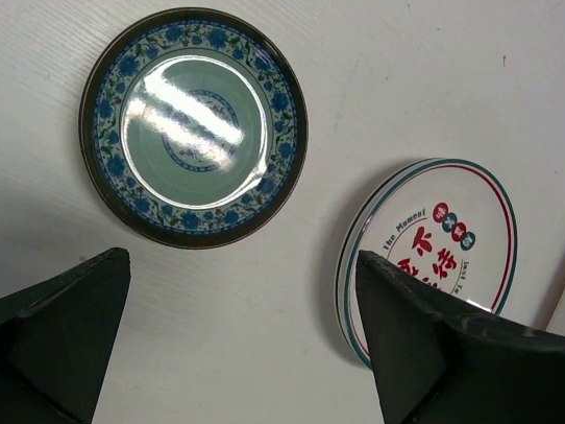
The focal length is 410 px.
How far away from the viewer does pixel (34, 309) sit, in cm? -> roughly 8.5 cm
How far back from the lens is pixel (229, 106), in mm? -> roughly 275 mm
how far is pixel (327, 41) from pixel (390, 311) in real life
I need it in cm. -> roughly 25.3 cm
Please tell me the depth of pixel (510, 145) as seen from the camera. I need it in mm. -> roughly 425 mm
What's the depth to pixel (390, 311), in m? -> roughly 0.111 m
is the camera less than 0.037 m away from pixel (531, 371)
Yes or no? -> no
